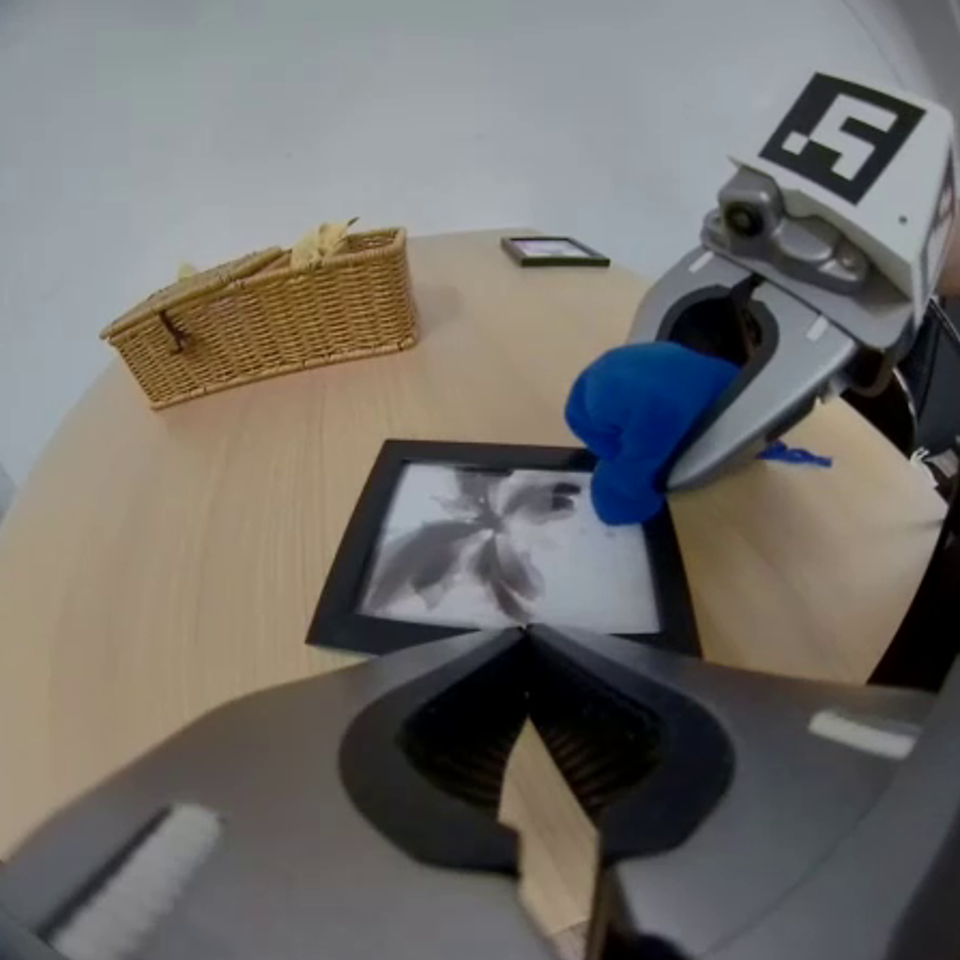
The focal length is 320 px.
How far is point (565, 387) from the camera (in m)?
0.240
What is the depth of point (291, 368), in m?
0.256
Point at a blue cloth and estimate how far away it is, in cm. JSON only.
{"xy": [645, 419], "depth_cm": 11.3}
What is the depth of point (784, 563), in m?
0.141
